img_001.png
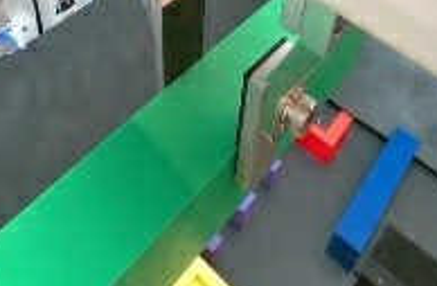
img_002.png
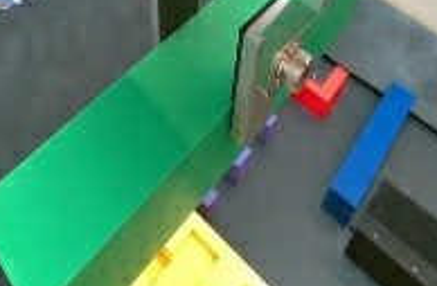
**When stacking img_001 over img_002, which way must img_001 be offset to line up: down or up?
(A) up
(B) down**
(A) up

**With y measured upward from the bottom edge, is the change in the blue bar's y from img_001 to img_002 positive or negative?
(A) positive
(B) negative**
(A) positive

